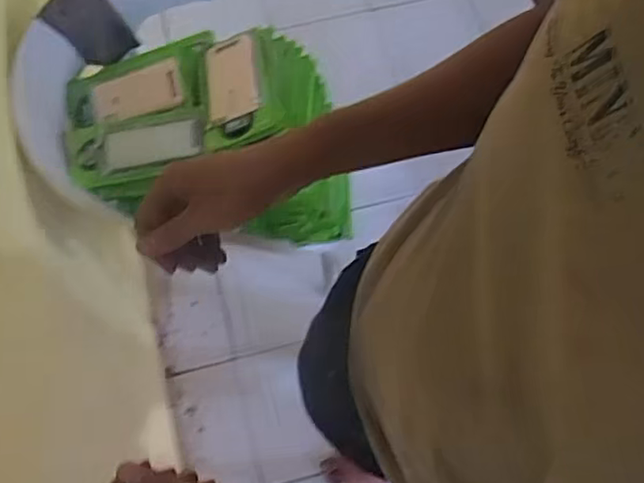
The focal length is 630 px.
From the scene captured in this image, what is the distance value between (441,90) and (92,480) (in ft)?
3.243

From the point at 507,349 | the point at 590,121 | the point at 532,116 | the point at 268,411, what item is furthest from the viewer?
the point at 268,411

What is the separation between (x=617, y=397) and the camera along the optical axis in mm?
277

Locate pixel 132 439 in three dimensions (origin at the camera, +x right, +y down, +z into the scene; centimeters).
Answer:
(-36.6, 38.3, 121.8)

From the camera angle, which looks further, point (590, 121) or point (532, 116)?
point (532, 116)

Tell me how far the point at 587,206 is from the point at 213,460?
50.14 inches

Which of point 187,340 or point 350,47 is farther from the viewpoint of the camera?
point 350,47

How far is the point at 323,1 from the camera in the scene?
2062 mm

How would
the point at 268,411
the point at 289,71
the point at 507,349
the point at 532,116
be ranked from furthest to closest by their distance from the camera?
the point at 268,411, the point at 289,71, the point at 507,349, the point at 532,116

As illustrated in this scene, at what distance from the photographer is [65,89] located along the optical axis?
1028 mm

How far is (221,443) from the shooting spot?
1.409 metres

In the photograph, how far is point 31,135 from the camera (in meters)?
0.988

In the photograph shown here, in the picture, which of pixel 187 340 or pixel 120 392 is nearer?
pixel 120 392

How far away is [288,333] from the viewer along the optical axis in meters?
1.500

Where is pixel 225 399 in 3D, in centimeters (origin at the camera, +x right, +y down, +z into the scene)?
(-22.0, 36.0, 144.2)

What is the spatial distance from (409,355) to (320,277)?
105.0 centimetres

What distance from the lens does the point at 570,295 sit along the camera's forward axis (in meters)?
0.297

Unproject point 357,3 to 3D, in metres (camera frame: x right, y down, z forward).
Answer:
(0.120, -0.790, 2.099)

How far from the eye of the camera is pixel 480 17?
1.893m

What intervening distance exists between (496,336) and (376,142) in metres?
0.187

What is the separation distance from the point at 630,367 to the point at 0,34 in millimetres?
1016

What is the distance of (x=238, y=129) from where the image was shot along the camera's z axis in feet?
2.996

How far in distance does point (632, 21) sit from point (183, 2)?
0.982 metres
